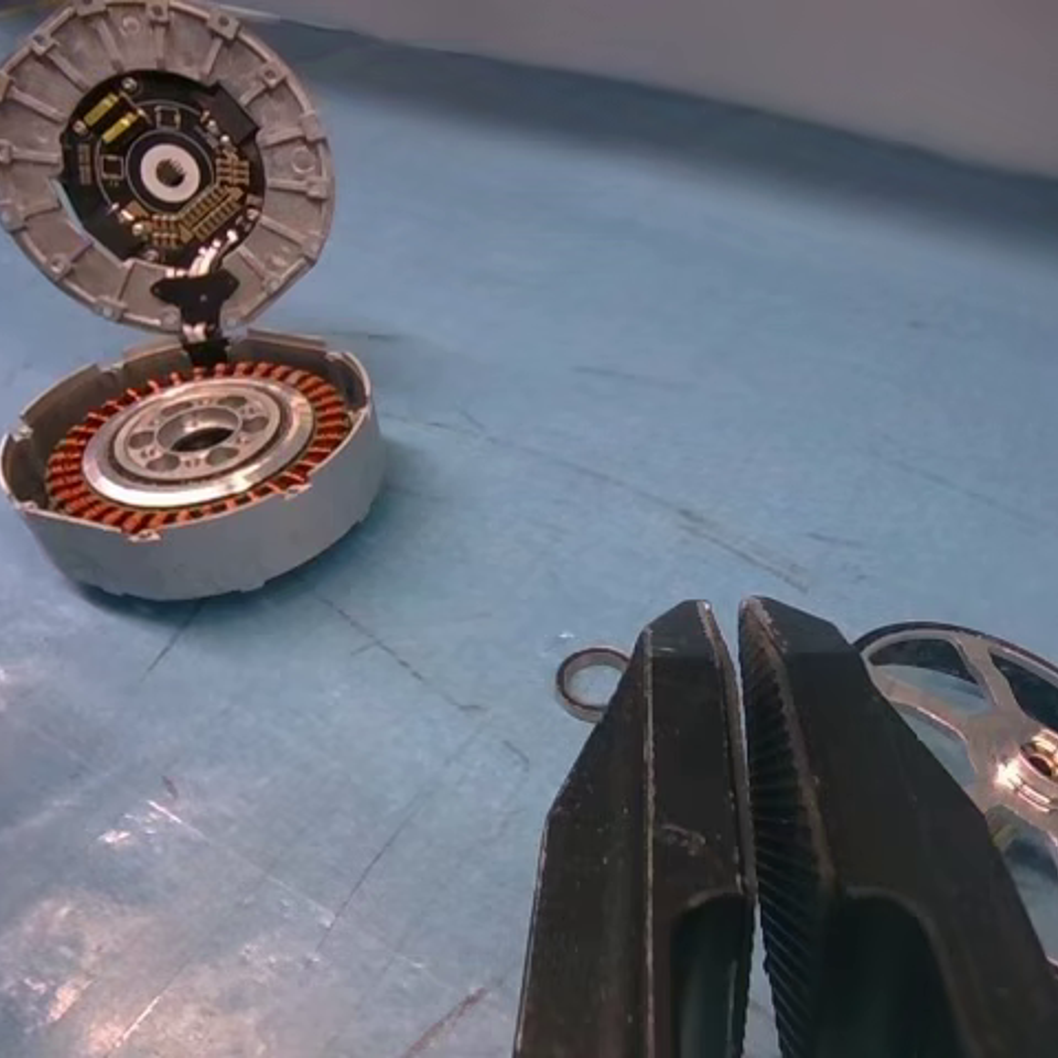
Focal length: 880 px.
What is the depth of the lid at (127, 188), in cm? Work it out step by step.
Physical size ≈ 9.6 cm
Edges: (39, 268), (275, 56)
Size in pixels = √((275 - 39)² + (268 - 56)²) = 317 px
Depth = focal length · physical size / size in pixels = 880 · 9.6 / 317 = 26.6 cm
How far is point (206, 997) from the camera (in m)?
0.163
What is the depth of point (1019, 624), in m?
0.243
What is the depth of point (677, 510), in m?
0.271
